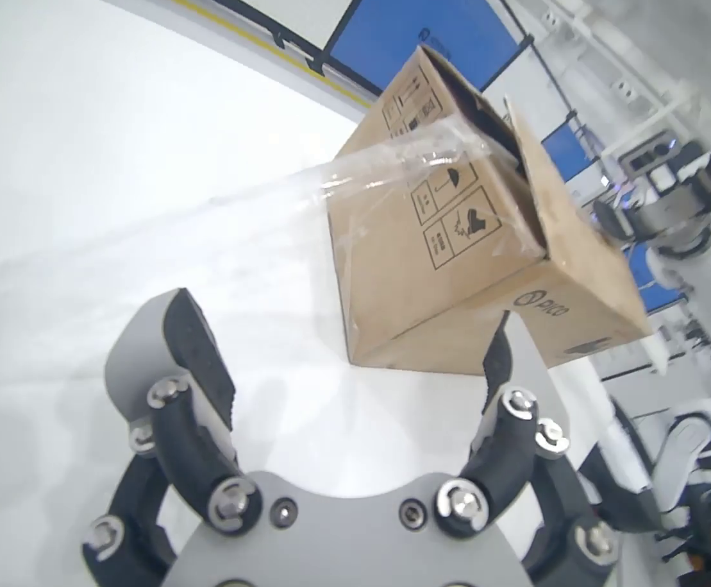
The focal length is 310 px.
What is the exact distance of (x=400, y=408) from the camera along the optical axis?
264mm

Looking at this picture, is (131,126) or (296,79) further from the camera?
(296,79)

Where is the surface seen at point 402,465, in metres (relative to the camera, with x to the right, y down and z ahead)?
(0.037, 0.136, 0.238)

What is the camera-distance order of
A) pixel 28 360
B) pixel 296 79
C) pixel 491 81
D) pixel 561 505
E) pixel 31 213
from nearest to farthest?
pixel 561 505 → pixel 28 360 → pixel 31 213 → pixel 296 79 → pixel 491 81

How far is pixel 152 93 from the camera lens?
0.261m

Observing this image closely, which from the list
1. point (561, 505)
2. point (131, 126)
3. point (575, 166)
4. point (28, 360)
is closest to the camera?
point (561, 505)

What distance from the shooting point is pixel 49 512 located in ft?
0.370

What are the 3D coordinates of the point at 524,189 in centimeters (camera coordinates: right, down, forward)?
(10.1, -6.2, 18.5)

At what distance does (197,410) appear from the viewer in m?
0.073

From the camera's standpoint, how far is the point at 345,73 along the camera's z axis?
91.11 inches

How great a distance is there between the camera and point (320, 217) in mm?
325

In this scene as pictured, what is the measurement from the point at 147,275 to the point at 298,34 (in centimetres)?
251.5

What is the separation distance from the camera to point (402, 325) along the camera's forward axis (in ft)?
0.695

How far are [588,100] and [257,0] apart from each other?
543.6cm

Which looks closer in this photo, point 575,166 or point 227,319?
point 227,319

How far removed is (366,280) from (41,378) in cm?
20.4

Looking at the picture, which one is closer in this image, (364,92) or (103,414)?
(103,414)

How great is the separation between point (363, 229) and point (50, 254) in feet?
0.689

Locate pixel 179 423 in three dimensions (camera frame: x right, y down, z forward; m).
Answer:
(-0.040, 0.030, 0.067)

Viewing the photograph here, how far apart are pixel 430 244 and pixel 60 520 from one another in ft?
0.771

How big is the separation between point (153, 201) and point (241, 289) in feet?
0.291

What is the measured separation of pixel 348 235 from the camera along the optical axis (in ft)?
0.935

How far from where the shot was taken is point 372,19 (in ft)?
6.715
